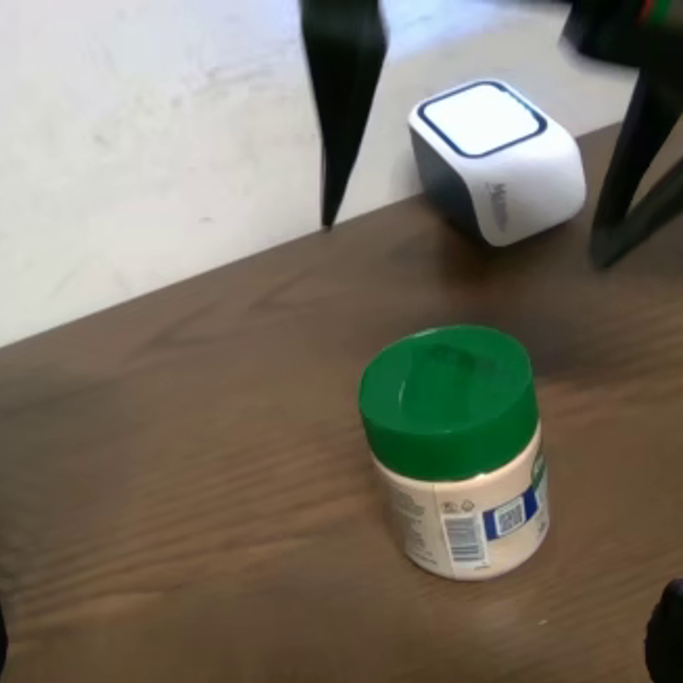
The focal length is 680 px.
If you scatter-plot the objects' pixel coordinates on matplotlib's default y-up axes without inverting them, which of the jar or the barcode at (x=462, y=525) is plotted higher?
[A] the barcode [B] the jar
A
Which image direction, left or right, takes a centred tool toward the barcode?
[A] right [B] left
A
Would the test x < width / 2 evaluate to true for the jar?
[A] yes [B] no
B
